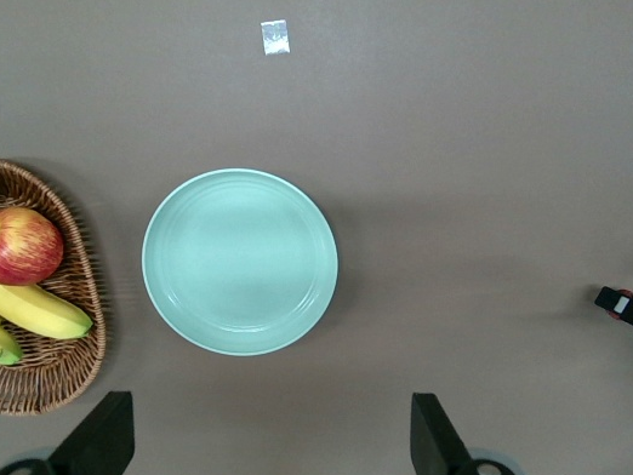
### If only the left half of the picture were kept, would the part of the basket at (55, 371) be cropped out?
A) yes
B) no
B) no

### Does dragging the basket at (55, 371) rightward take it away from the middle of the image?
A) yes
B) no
B) no

